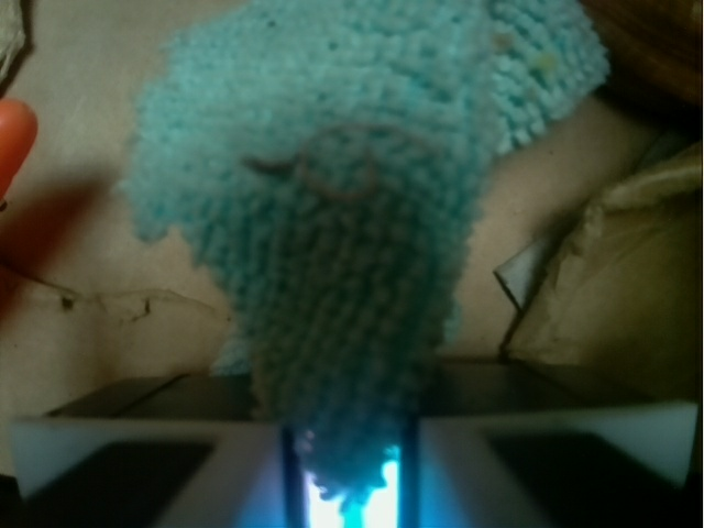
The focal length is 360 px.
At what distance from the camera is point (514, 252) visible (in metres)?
0.06

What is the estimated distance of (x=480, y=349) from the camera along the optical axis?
0.06 m

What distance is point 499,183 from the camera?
0.201 feet

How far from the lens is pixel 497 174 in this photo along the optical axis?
6.1cm

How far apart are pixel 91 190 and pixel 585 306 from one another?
0.09 meters

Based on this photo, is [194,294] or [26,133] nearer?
[26,133]

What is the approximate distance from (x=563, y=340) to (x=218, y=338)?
0.198ft

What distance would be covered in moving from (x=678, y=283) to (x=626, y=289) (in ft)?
0.04

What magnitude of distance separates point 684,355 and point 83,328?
109 millimetres

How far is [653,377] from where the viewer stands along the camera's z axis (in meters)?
0.06

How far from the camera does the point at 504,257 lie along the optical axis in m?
0.06

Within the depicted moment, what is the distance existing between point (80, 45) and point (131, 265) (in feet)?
0.13

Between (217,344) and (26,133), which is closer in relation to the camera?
(26,133)

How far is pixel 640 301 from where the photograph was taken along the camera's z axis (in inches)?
2.39

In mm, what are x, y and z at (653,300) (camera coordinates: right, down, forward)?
(57, 6, 60)

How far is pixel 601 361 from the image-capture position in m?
0.06

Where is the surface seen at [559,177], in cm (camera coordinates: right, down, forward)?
(3.9, -1.6, 6.0)

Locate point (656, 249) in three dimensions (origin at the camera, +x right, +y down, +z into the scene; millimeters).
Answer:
(57, -4, 59)

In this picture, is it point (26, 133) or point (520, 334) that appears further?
point (520, 334)

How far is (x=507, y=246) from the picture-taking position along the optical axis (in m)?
0.06
